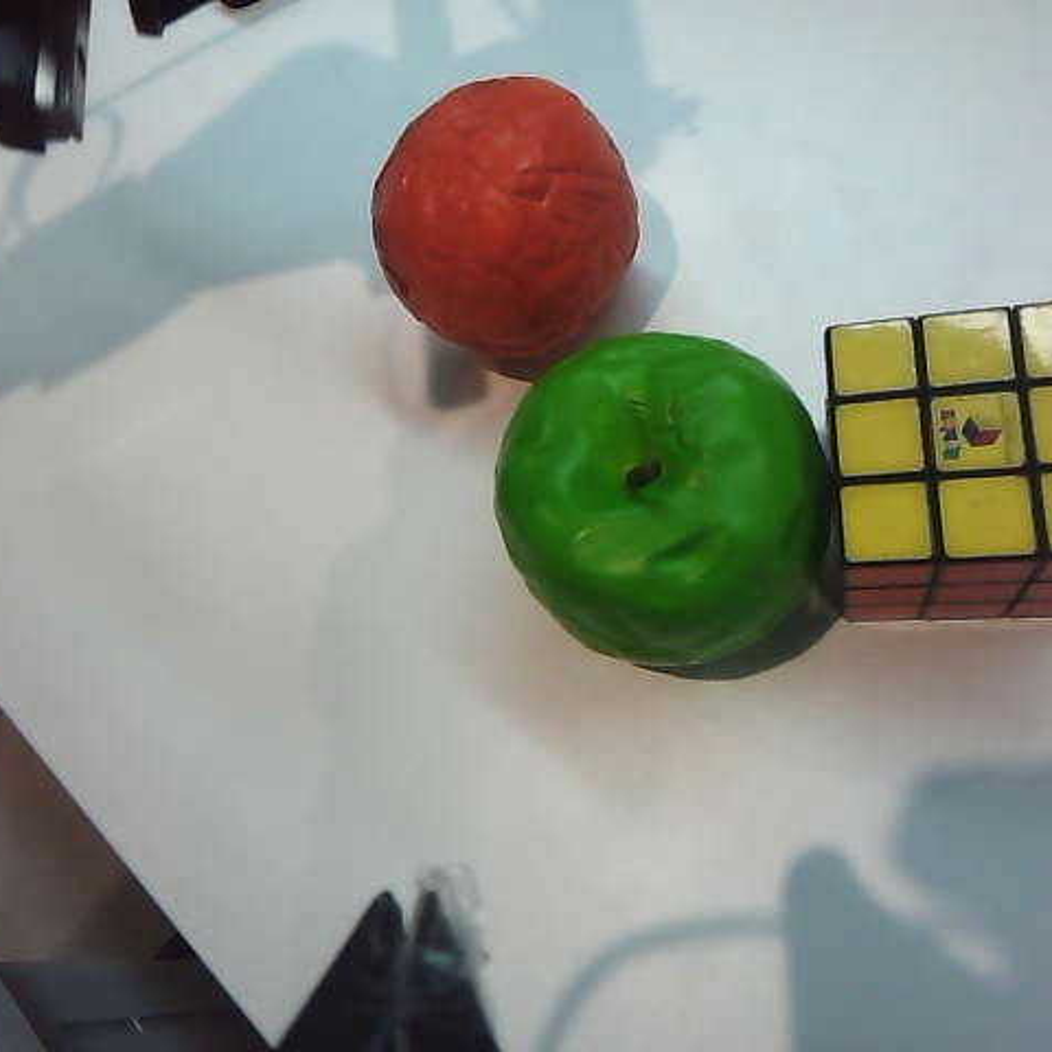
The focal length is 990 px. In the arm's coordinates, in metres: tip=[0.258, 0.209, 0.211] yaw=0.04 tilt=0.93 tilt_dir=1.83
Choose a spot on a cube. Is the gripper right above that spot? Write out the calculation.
Cube: pixel (982, 448)
Spot straight below the gripper: (675, 901)
Gap right in the image ~ 0.076 m
Gap up in the image ~ 0.090 m
Image right, in the arm's axes = (cos(yaw), sin(yaw)) = (cos(0.04), sin(0.04)) = (0.999, 0.040)
Image up, in the arm's axes = (-sin(yaw), cos(yaw)) = (-0.040, 0.999)
Move = gap right * image right + gap up * image up = 0.076 * (0.999, 0.040) + 0.090 * (-0.040, 0.999) = (0.072, 0.093) m
Target = tip + move = (0.258, 0.209) + (0.072, 0.093) = (0.330, 0.302) m
Distance to move = sqrt(0.072**2 + 0.093**2) = 0.118 m
Lined up (within 0.02 m)? 0.118 >= 0.02, so no
